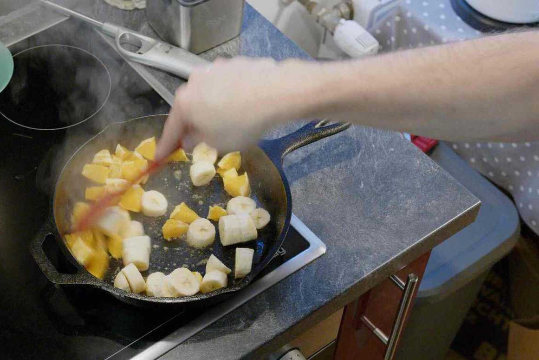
The cast iron skillet is roughly 0.24 metres across.
Measured point to point, the cast iron skillet seen at column 177, row 193 and the skillet handle seen at column 300, row 139 are 0.17 metres apart.
The estimate for the length of the cast iron skillet is 0.42 metres.
